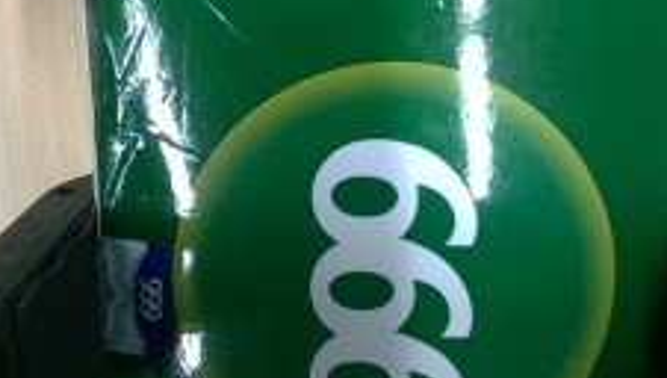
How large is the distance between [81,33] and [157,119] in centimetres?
17.3

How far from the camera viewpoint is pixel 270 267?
80mm

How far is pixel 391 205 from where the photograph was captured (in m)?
0.078

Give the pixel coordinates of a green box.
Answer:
[399, 225]

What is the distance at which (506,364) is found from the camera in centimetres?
8.3

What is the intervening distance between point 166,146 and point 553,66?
0.047m

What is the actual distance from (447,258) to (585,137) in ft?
0.073

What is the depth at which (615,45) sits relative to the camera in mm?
76

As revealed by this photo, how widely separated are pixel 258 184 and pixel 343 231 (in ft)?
0.039

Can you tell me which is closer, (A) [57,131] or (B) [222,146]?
(B) [222,146]

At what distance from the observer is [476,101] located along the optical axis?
0.250ft

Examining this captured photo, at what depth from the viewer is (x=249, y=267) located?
3.15 inches

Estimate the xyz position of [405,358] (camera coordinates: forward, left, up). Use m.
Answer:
(0.082, -0.009, -0.021)

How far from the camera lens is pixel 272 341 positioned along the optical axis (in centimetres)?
8.2

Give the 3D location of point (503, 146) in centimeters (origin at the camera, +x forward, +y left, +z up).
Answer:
(7.7, -2.0, 0.5)

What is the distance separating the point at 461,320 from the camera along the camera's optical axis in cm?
8.1

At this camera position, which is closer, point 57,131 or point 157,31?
point 157,31
